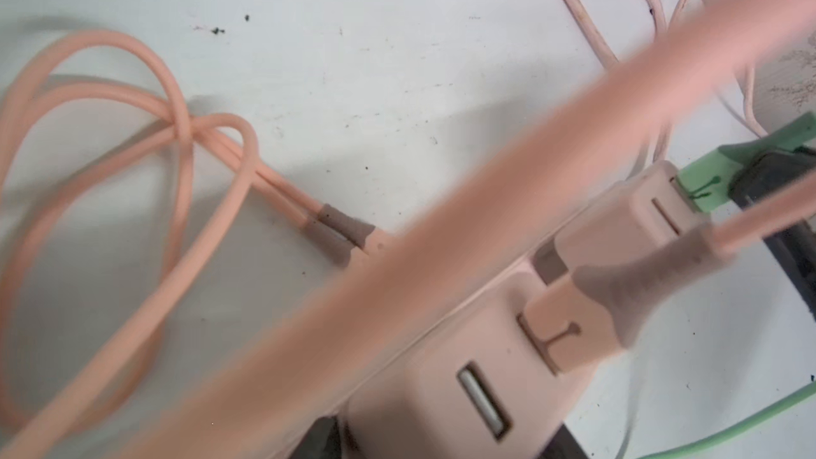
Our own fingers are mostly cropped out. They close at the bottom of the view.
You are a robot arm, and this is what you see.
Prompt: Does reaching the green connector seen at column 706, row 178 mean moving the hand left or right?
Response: right

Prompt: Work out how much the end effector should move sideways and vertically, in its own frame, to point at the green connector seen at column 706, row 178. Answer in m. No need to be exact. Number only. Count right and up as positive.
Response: [0.08, 0.03]

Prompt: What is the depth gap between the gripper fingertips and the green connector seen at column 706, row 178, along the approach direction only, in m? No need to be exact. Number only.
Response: 0.06

